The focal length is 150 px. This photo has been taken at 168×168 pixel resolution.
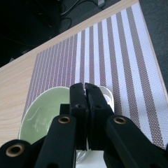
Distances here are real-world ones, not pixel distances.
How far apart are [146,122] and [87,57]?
0.18m

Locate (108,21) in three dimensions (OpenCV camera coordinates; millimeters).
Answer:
(55, -142, 351)

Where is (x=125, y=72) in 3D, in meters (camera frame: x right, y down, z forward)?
(0.070, -0.020, 0.267)

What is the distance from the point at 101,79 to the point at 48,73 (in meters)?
0.15

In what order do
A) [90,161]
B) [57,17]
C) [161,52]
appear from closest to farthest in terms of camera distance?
[90,161], [161,52], [57,17]

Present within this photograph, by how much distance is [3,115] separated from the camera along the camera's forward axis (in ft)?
1.32

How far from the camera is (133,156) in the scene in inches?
2.00

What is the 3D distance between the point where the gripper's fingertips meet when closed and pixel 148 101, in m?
0.15

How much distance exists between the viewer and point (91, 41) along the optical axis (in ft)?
1.15

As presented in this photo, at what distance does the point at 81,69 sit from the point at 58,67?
73 millimetres

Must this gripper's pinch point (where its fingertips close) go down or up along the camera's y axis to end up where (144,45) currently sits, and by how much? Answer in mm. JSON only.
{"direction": "up", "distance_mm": 72}

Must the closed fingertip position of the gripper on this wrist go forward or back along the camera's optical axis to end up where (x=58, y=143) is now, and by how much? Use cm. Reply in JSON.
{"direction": "back", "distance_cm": 5.8}

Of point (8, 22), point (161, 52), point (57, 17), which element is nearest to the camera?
point (161, 52)

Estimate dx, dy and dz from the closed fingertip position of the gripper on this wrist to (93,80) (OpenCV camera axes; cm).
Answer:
(2.1, -1.3, 18.2)

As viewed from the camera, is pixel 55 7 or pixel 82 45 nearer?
pixel 82 45

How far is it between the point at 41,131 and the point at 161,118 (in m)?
0.18

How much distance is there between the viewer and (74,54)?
0.36 m

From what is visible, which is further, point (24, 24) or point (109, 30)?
point (24, 24)

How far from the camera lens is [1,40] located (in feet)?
4.69

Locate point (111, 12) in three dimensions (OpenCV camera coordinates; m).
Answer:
(0.063, -0.167, 0.362)

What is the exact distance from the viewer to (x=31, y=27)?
1.50m

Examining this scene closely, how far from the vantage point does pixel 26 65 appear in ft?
1.52

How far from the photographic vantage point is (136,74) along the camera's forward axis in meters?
0.25

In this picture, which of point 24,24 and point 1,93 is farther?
point 24,24

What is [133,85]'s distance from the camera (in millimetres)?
249

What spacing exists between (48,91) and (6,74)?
34.4 cm

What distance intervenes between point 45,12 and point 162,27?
44.76 inches
